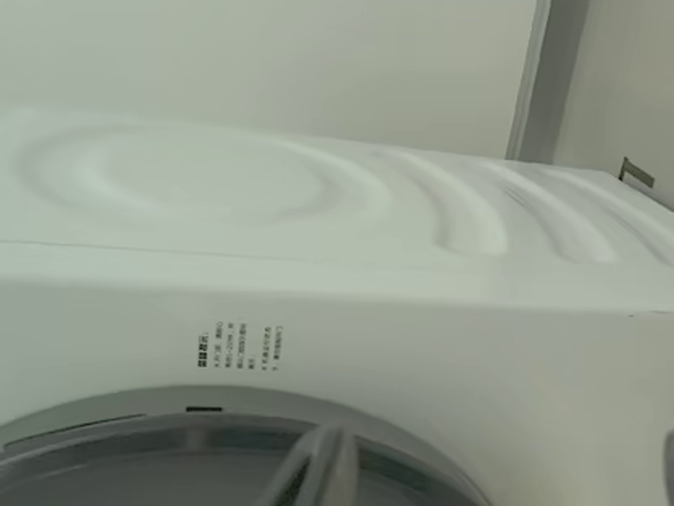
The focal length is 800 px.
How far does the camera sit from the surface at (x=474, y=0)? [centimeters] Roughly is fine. 94 cm
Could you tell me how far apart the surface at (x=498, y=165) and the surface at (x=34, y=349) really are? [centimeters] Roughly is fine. 43 cm
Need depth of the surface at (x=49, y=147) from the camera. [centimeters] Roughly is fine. 59 cm
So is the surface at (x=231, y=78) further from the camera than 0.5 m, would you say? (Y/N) Y
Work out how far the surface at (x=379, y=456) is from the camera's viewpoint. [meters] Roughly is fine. 0.42 m
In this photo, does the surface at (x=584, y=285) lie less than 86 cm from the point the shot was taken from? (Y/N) Y
